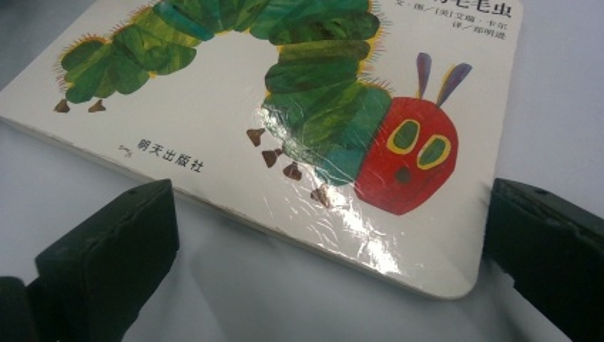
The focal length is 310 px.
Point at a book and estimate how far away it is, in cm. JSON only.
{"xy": [398, 235], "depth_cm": 8.1}
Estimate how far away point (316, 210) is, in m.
0.085
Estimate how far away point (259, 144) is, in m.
0.094
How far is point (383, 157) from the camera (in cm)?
9.0
